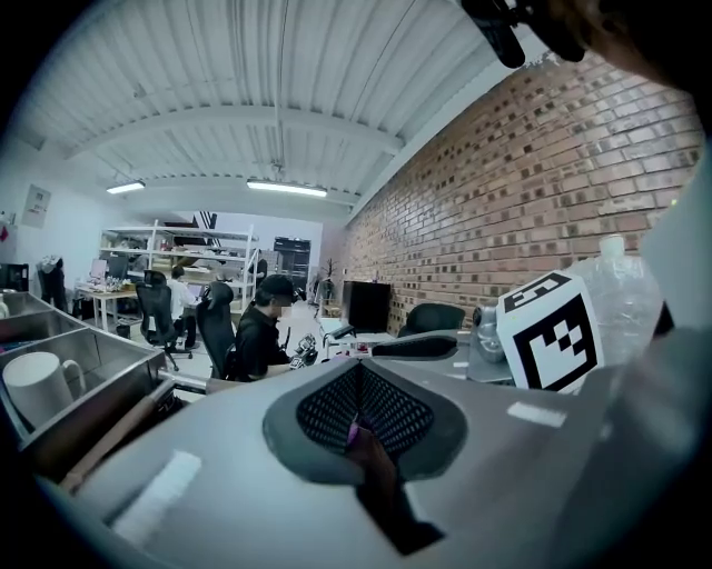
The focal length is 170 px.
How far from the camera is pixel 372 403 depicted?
8.5 cm

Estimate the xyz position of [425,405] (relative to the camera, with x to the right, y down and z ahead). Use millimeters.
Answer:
(28, 54, 56)

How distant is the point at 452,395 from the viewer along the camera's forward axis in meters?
0.06

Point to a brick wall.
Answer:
(523, 167)

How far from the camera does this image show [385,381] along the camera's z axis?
0.261 feet

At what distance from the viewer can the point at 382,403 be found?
7.8cm

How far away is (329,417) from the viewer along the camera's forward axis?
2.77 inches

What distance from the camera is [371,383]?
3.51 inches

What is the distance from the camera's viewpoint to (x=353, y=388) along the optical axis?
91 mm

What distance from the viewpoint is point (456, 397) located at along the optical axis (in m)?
0.06

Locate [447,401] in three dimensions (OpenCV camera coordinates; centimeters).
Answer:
(3.8, 5.3, 5.5)
